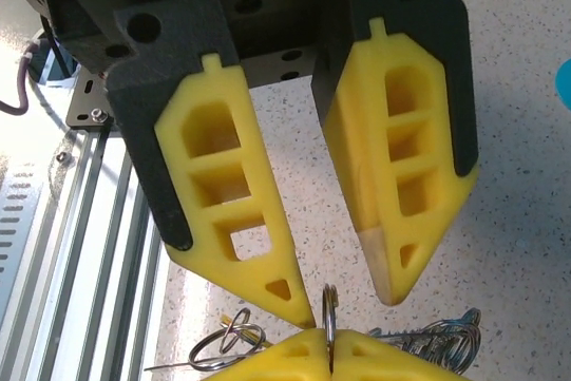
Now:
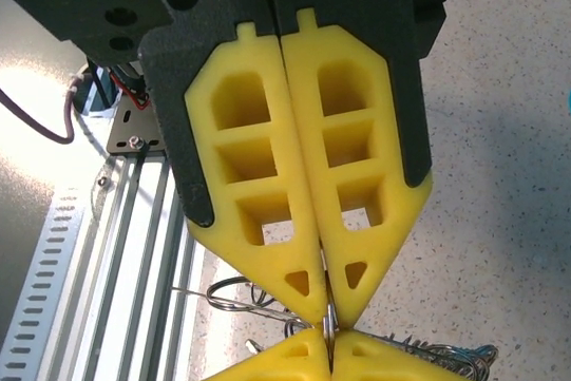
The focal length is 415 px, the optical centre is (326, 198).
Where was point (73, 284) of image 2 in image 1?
[29, 268]
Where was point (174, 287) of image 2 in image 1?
[141, 271]
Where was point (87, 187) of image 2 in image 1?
[44, 163]
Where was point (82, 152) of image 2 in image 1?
[39, 125]
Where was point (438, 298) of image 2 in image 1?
[419, 283]
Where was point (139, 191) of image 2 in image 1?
[103, 168]
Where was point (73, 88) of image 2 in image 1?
[28, 54]
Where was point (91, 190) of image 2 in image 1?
[49, 166]
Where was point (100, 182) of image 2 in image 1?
[59, 157]
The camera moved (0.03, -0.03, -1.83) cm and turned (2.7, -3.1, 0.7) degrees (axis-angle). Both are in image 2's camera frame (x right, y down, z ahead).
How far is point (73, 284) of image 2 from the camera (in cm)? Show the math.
Same point in image 1: (29, 268)
Lens distortion: small
Corrected for the turn = (29, 268) rotated by (-2.7, 3.1, -0.7) degrees = (60, 289)
Shift in x = 60 - 73 = -13 px
Pixels from centre = 60 - 326 = -266 px
Depth = (focal length · move right - pixels from centre · move ahead) / shift = (415 · 0.03 - (-266) · (-1.83)) / (-13) = (12.45 - 486.78) / (-13) = -474.33 / (-13) = 36.5 cm
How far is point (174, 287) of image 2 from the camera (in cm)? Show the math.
Same point in image 1: (141, 271)
Lens distortion: small
Corrected for the turn = (141, 271) rotated by (-2.7, 3.1, -0.7) degrees = (167, 292)
Shift in x = 167 - 174 = -7 px, too small to triangulate
Depth ≈ 35.6 cm
